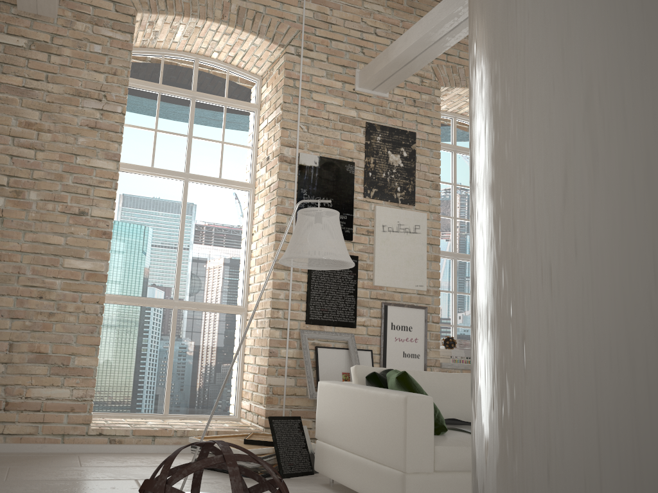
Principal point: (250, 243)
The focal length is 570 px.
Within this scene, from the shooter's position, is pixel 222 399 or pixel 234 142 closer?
pixel 222 399

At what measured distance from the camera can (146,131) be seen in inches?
223

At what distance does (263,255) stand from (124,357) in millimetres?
1597

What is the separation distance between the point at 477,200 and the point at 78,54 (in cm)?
515

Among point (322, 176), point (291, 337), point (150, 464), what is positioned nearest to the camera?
point (150, 464)

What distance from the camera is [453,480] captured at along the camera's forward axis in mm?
3014

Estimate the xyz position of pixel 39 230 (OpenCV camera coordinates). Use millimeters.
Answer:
(-1665, -101, 4531)

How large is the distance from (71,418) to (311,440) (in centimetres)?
205

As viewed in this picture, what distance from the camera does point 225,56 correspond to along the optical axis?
19.3 ft

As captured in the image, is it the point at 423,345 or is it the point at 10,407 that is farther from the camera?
the point at 423,345

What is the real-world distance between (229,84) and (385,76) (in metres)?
1.62

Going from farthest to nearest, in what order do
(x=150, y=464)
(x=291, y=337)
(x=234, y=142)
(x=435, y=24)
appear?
(x=234, y=142), (x=291, y=337), (x=435, y=24), (x=150, y=464)

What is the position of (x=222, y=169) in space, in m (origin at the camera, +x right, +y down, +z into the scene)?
(-0.29, -0.76, 5.87)

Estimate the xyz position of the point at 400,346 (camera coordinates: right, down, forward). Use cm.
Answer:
(142, 98, 543)

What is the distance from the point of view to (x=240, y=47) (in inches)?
224

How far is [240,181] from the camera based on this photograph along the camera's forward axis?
589cm

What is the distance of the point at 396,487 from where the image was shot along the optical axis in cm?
298

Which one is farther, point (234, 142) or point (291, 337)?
point (234, 142)

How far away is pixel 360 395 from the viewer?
3.44 meters

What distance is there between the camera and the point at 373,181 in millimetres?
5613

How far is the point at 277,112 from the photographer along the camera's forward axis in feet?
18.1

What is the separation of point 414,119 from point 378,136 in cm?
50

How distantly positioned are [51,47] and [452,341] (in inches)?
184
